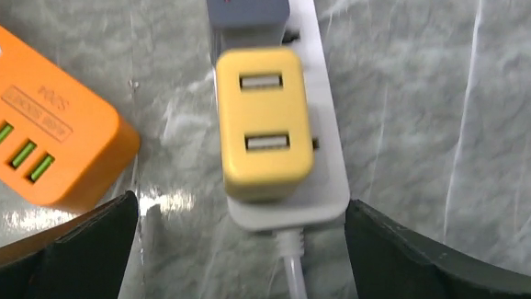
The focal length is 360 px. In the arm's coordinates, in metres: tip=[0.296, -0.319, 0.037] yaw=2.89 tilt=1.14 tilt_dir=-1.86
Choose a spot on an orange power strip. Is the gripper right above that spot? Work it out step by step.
Orange power strip: at (52, 141)
Where the gripper would land: (240, 205)
Gap right in the image ≈ -0.076 m
Gap up in the image ≈ 0.022 m
Image right, in the arm's axes = (cos(yaw), sin(yaw)) = (cos(2.89), sin(2.89)) = (-0.969, 0.249)
Image up, in the arm's axes = (-sin(yaw), cos(yaw)) = (-0.249, -0.969)
Move = gap right · image right + gap up · image up = -0.076 · (-0.969, 0.249) + 0.022 · (-0.249, -0.969) = (0.068, -0.040) m
New position = tip + move = (0.296, -0.319) + (0.068, -0.040) = (0.364, -0.359) m
Distance to move = √(0.068² + (-0.040)²) = 0.079 m
Lined up (within 0.02 m)? 0.079 ≥ 0.02, so no
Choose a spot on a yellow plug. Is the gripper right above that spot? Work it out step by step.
Yellow plug: at (265, 134)
Where the gripper would land: (240, 205)
Gap right in the image ≈ 0.003 m
Gap up in the image ≈ 0.011 m
Image right, in the arm's axes = (cos(yaw), sin(yaw)) = (cos(2.89), sin(2.89)) = (-0.969, 0.249)
Image up, in the arm's axes = (-sin(yaw), cos(yaw)) = (-0.249, -0.969)
Move = gap right · image right + gap up · image up = 0.003 · (-0.969, 0.249) + 0.011 · (-0.249, -0.969) = (-0.006, -0.010) m
New position = tip + move = (0.296, -0.319) + (-0.006, -0.010) = (0.290, -0.329) m
Distance to move = √((-0.006)² + (-0.010)²) = 0.012 m
Lined up (within 0.02 m)? 0.012 < 0.02, so yes
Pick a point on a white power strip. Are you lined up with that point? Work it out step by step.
White power strip: at (321, 199)
Where the gripper would land: (240, 205)
Gap right in the image ≈ 0.031 m
Gap up in the image ≈ 0.002 m
Image right, in the arm's axes = (cos(yaw), sin(yaw)) = (cos(2.89), sin(2.89)) = (-0.969, 0.249)
Image up, in the arm's axes = (-sin(yaw), cos(yaw)) = (-0.249, -0.969)
Move = gap right · image right + gap up · image up = 0.031 · (-0.969, 0.249) + 0.002 · (-0.249, -0.969) = (-0.031, 0.006) m
New position = tip + move = (0.296, -0.319) + (-0.031, 0.006) = (0.265, -0.313) m
Distance to move = √((-0.031)² + 0.006²) = 0.032 m
Lined up (within 0.02 m)? 0.032 ≥ 0.02, so no
